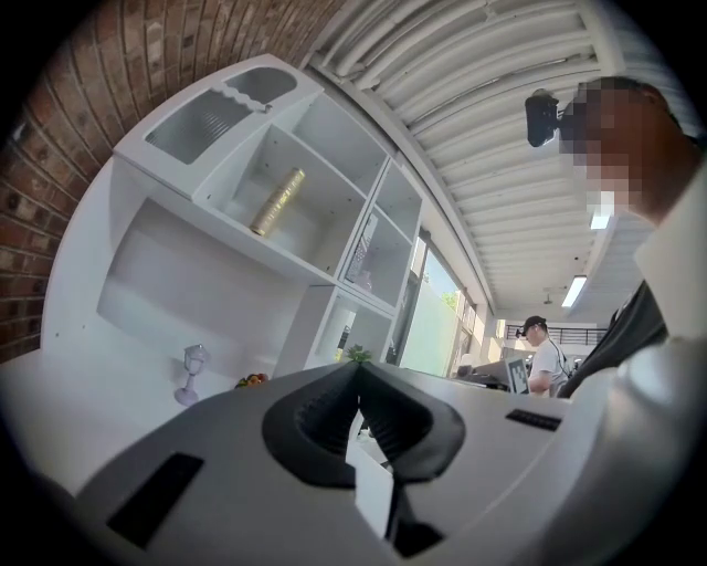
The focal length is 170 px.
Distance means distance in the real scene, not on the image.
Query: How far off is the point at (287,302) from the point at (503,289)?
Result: 4.22 m
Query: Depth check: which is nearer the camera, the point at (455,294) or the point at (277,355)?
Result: The point at (277,355)
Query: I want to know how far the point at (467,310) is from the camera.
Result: 3.20 m
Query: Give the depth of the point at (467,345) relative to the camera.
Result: 3.30 m
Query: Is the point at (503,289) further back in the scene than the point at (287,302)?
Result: Yep
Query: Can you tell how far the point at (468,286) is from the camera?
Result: 2.97 m
